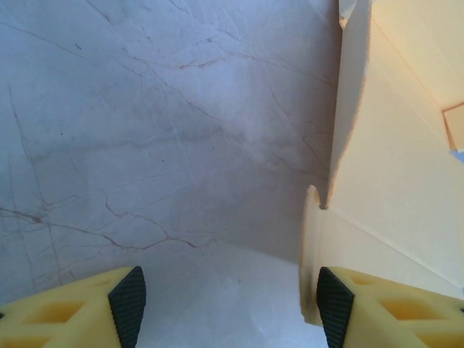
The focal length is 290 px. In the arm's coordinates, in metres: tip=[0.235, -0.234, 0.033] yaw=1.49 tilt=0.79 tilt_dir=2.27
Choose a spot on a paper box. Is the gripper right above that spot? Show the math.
Paper box: pixel (391, 188)
Spot straight below the gripper: (202, 271)
Gap right in the image ≈ 0.128 m
Gap up in the image ≈ 0.031 m
Image right, in the arm's axes = (cos(yaw), sin(yaw)) = (cos(1.49), sin(1.49)) = (0.081, 0.997)
Image up, in the arm's axes = (-sin(yaw), cos(yaw)) = (-0.997, 0.081)
Move = gap right · image right + gap up · image up = 0.128 · (0.081, 0.997) + 0.031 · (-0.997, 0.081) = (-0.021, 0.130) m
Goal = tip + move = (0.235, -0.234) + (-0.021, 0.130) = (0.214, -0.104) m
Distance to move = √((-0.021)² + 0.130²) = 0.132 m
Lined up (within 0.02 m)? 0.132 ≥ 0.02, so no
